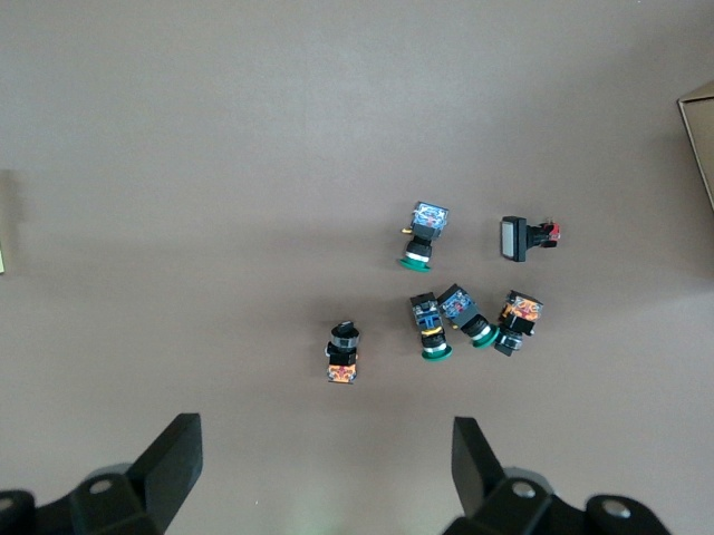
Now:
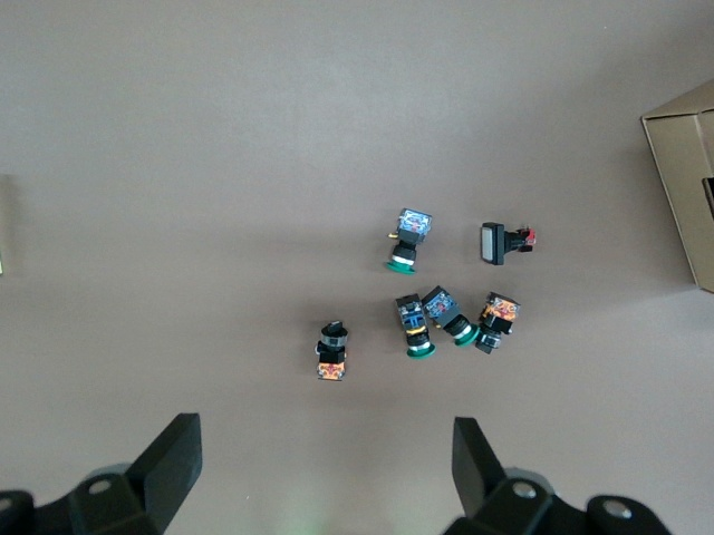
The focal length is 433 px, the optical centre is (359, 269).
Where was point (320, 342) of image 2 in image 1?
[330, 343]
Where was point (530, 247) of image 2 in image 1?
[554, 243]
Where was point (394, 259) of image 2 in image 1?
[408, 255]
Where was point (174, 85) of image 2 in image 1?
[175, 73]
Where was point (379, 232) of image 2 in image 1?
[393, 227]
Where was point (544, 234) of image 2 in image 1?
[570, 228]
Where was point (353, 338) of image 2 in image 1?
[364, 339]
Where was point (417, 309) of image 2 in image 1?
[433, 308]
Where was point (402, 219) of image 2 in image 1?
[416, 212]
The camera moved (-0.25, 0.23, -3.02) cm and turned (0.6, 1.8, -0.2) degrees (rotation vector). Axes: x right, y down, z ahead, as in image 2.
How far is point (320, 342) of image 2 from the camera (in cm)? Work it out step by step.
In image 1: (330, 343)
Lens distortion: small
Corrected for the turn = (330, 343) rotated by (-0.6, -1.8, 0.2) degrees = (316, 348)
Shift in y = 348 − 342 = 6 px, too small to triangulate
Depth by eye ≈ 56.6 cm
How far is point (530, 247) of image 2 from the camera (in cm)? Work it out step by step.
In image 1: (554, 243)
Lens distortion: small
Corrected for the turn = (554, 243) rotated by (-0.6, -1.8, 0.2) degrees = (538, 249)
Shift in x = 538 − 530 = 8 px, too small to triangulate
Depth by eye ≈ 54.4 cm
